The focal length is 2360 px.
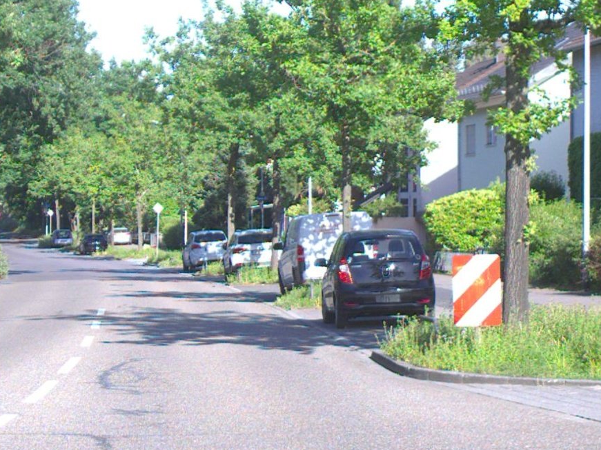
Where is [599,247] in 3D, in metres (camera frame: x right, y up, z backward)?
(6.57, -0.51, -52.55)

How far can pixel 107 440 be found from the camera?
55.9 feet

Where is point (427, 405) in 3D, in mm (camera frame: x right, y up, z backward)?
(1098, -1556, -20569)

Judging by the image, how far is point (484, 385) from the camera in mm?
23527

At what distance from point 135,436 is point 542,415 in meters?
4.00

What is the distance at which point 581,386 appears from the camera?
73.4ft

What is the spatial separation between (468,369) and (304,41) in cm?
2256

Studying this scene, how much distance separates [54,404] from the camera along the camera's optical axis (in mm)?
20171

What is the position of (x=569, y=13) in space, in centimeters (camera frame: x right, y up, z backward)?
(290, 227, -2579)

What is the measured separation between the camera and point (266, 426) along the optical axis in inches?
721

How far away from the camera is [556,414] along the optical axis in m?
19.7

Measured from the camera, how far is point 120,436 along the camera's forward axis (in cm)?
1736

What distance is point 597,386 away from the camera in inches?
873

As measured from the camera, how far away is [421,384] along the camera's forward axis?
23.7 m
